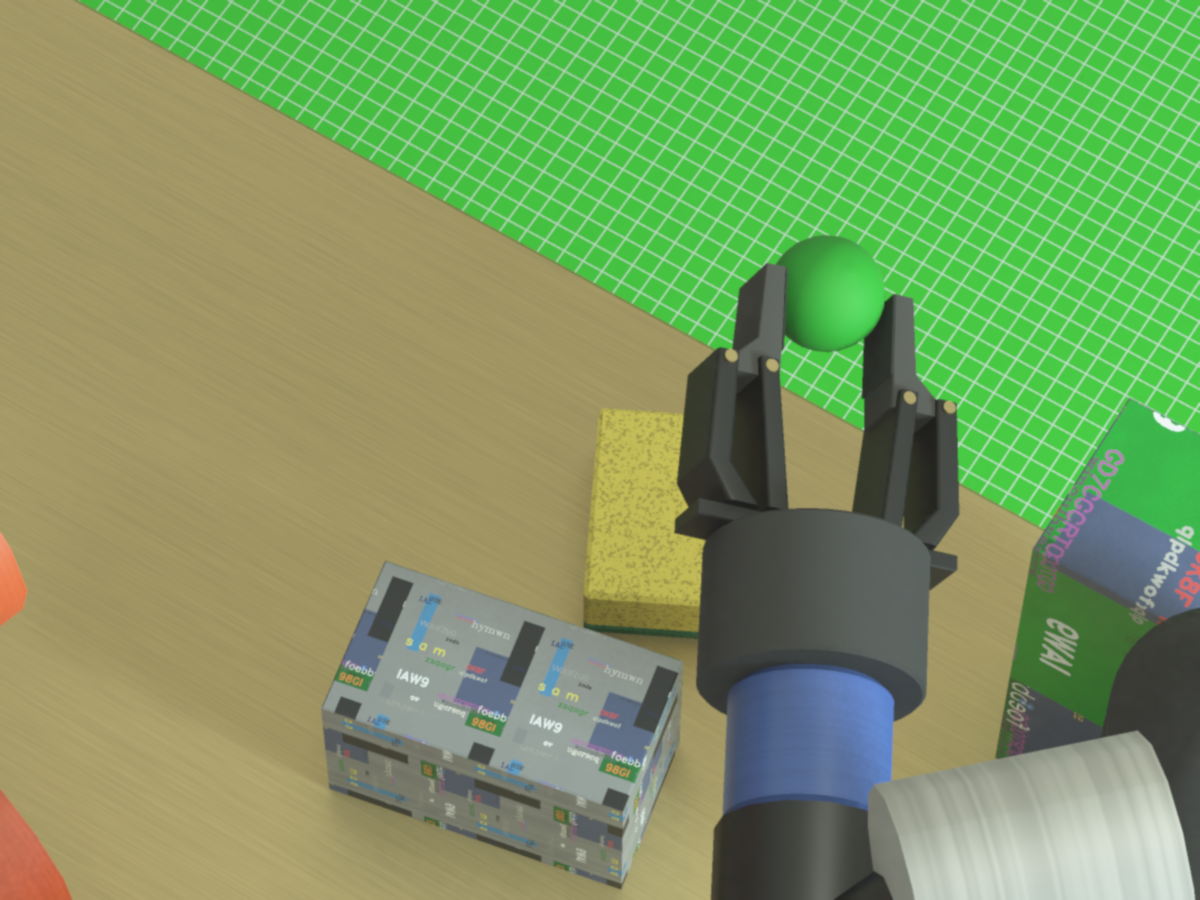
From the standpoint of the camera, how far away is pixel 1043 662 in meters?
1.991

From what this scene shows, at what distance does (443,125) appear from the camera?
2.940 metres

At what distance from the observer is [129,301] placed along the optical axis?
2.181 m

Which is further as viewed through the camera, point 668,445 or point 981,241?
point 981,241

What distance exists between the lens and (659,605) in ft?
6.840

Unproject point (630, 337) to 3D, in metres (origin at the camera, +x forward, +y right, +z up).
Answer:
(2.175, 0.013, 0.047)

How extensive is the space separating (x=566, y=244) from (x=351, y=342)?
74.1 cm

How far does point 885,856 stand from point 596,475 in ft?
1.747

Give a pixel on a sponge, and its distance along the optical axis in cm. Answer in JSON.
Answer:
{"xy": [638, 531], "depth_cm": 209.6}

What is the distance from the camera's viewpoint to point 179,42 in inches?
116.70

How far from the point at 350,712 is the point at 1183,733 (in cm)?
36.0

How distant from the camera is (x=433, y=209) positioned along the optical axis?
2.202 m

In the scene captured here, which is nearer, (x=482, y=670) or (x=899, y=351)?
(x=899, y=351)

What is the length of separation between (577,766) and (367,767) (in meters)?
0.095

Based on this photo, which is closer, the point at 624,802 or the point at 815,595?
the point at 815,595

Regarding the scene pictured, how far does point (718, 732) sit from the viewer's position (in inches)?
82.38

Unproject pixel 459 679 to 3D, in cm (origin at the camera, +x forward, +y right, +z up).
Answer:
(201.5, -5.4, -8.9)

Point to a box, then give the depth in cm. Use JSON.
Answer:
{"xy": [502, 724], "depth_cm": 200.6}

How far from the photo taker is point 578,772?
199.7cm
